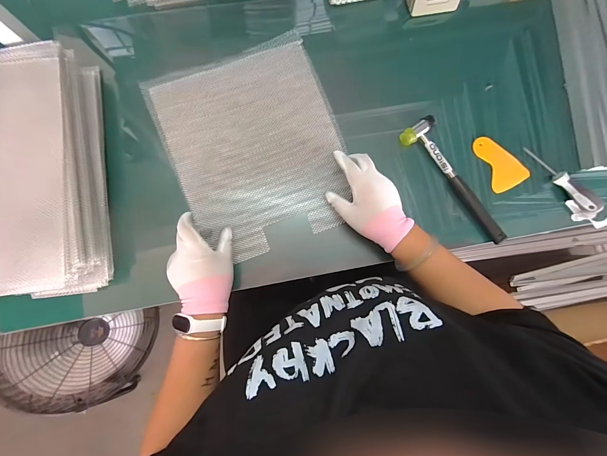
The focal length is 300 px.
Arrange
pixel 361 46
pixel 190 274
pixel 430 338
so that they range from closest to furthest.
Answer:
pixel 430 338
pixel 190 274
pixel 361 46

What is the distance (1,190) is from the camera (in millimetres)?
455

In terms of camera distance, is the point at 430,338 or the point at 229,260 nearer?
the point at 430,338

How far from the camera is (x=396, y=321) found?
0.298 metres

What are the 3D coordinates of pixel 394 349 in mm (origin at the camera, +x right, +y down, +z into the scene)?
(85, 113, 281)

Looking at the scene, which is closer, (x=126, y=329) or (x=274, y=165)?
(x=274, y=165)

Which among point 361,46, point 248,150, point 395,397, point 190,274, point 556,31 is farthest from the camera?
point 361,46

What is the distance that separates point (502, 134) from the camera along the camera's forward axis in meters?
0.706

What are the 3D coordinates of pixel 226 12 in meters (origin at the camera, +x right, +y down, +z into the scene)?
(-0.188, -0.525, 0.738)

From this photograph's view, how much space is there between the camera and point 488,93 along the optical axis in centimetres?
72.5

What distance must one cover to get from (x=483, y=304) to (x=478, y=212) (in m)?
0.162

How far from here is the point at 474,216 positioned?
507 millimetres

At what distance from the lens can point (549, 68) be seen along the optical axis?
0.572 m

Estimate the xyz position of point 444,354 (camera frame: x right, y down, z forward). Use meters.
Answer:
(0.123, 0.111, 0.265)

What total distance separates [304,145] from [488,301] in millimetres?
363

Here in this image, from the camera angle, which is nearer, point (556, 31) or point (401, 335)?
point (401, 335)

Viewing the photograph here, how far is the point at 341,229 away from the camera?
49.7 centimetres

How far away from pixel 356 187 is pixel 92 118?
0.429 meters

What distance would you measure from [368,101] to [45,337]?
1197 mm

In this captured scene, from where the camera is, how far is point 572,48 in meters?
0.528

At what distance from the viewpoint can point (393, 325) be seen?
297 mm

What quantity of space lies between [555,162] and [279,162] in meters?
0.530

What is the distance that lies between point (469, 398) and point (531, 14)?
0.738 meters
